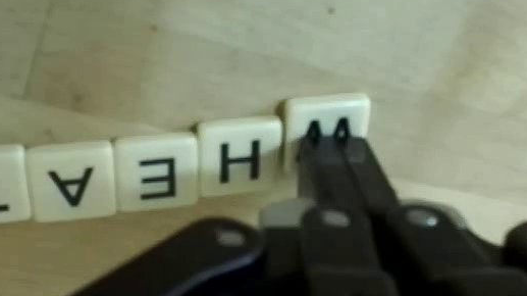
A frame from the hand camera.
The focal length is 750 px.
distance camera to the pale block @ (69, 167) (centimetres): 16.2
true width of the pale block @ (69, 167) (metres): 0.019
